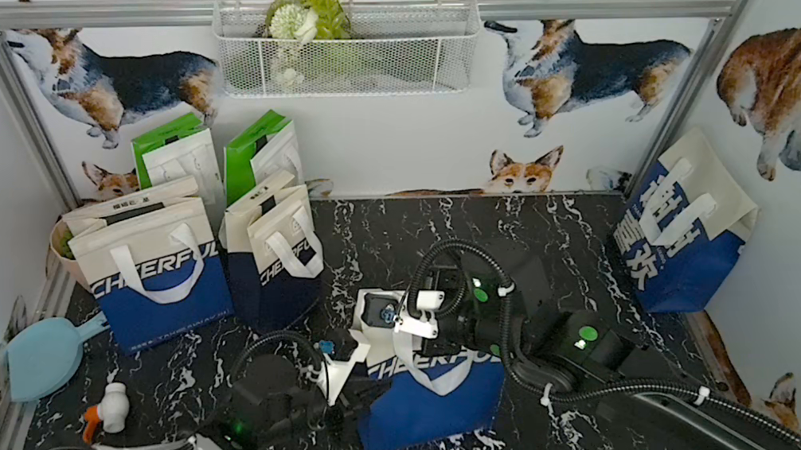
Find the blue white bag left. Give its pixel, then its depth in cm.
(150, 260), 90.4 cm
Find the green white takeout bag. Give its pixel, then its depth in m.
(180, 152), 0.966 m
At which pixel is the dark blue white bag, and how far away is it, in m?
(275, 267), 0.901 m
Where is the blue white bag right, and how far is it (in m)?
(677, 217), 0.965 m
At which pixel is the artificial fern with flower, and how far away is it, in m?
(294, 26), 0.843 m
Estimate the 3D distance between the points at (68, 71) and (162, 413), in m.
0.61
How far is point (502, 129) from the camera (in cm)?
115.9
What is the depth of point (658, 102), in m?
1.11
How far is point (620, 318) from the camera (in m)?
1.05
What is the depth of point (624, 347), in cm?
52.9
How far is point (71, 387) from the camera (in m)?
0.97
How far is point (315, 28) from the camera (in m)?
0.83
